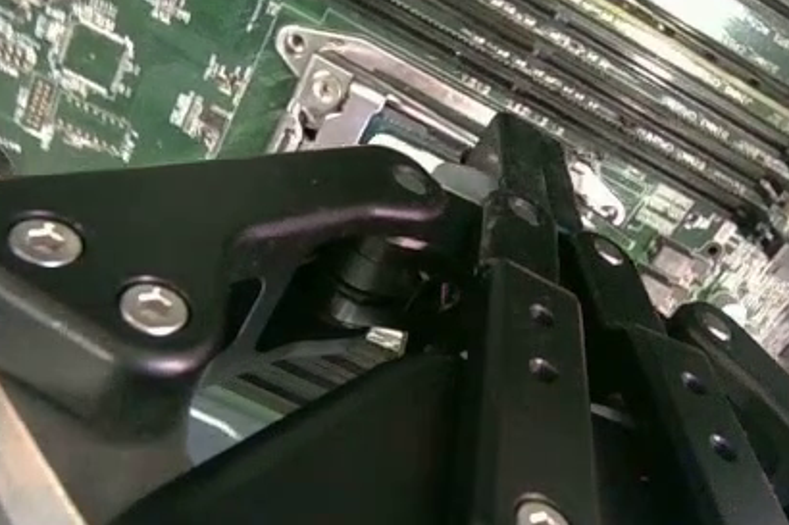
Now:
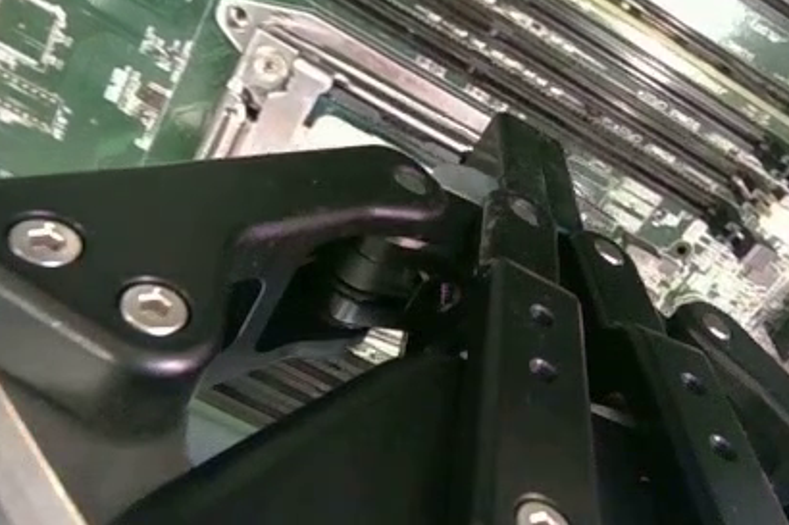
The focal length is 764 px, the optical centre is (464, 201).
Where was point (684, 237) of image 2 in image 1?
[714, 238]
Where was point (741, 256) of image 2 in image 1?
[771, 255]
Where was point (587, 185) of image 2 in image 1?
[621, 191]
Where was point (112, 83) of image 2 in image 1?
[177, 108]
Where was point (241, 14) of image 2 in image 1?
[298, 41]
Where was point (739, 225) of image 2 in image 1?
[768, 226]
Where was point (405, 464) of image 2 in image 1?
on the gripper
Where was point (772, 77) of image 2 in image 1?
out of view
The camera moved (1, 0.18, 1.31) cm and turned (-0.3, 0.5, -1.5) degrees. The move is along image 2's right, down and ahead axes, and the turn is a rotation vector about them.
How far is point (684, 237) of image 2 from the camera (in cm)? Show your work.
Match in image 1: (714, 238)
Lens distortion: small
Corrected for the turn = (714, 238) rotated by (0.3, -0.5, 1.5) degrees = (706, 240)
Shift in x = 706 − 684 = 22 px
Pixels from centre = 706 − 464 = 242 px
Depth = (focal length × move right − pixels from centre × move ahead) / shift = (764 × 1 − 242 × 1.31) / 22 = (764 − 317.02) / 22 = 446.98 / 22 = 20.3 cm
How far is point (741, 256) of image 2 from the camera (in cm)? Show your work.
Match in image 1: (771, 255)
Lens distortion: small
Corrected for the turn = (771, 255) rotated by (0.3, -0.5, 1.5) degrees = (762, 259)
Shift in x = 762 − 741 = 21 px
Pixels from centre = 762 − 464 = 298 px
Depth = (focal length × move right − pixels from centre × move ahead) / shift = (764 × 1 − 298 × 1.31) / 21 = (764 − 390.38) / 21 = 373.62 / 21 = 17.8 cm
